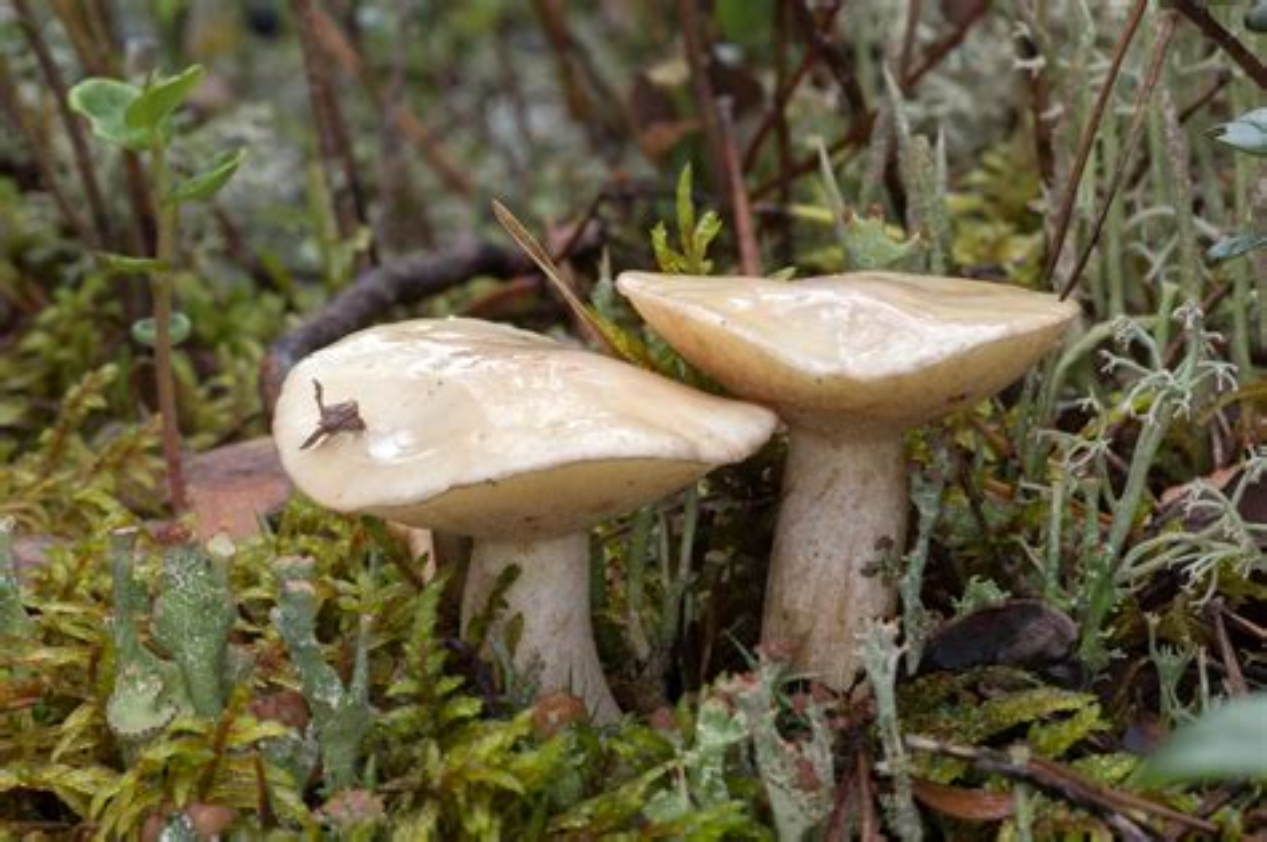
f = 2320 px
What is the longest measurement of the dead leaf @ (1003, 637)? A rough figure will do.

Around 0.02 meters.

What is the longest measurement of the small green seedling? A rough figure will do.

Around 0.06 meters.

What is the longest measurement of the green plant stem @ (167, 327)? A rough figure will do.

Around 0.06 meters.

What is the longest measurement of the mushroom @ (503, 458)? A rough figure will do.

Around 0.06 meters.

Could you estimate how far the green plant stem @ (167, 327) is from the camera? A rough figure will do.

Around 0.38 meters.

